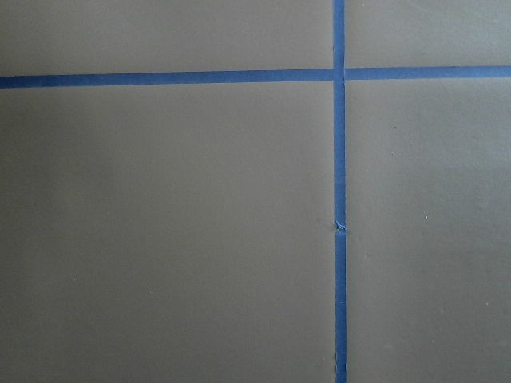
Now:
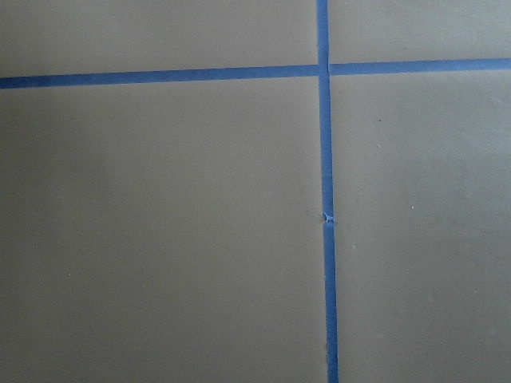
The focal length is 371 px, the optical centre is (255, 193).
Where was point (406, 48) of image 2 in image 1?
[424, 53]
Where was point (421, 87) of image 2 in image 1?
[438, 94]
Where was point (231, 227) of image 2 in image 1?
[240, 234]
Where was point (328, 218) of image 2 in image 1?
[340, 226]
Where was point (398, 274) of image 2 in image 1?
[410, 285]
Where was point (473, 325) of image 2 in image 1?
[484, 337]
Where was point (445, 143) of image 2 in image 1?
[461, 152]
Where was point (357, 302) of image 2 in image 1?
[367, 312]
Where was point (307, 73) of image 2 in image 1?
[322, 77]
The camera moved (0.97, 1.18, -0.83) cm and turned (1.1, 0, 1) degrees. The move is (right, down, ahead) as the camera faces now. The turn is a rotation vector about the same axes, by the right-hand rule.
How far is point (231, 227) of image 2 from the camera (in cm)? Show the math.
Match in image 1: (240, 234)
Lens distortion: small
With the camera's turn undone = (240, 234) rotated by (-1.1, 0, -1) degrees = (241, 241)
Shift in y = 241 - 227 = 14 px
Pixels from centre = 241 - 193 = 48 px
Depth = (focal length * move down - pixels from centre * move ahead) / shift = (371 * 1.18 - 48 * (-0.83)) / 14 = (437.78 - (-39.84)) / 14 = 477.62 / 14 = 34.1 cm
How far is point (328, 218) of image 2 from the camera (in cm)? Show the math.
Match in image 1: (340, 226)
Lens distortion: small
With the camera's turn undone = (340, 226) rotated by (-1.1, 0, -1) degrees = (341, 232)
Shift in y = 232 - 218 = 14 px
Pixels from centre = 232 - 193 = 39 px
Depth = (focal length * move down - pixels from centre * move ahead) / shift = (371 * 1.18 - 39 * (-0.83)) / 14 = (437.78 - (-32.37)) / 14 = 470.15 / 14 = 33.6 cm
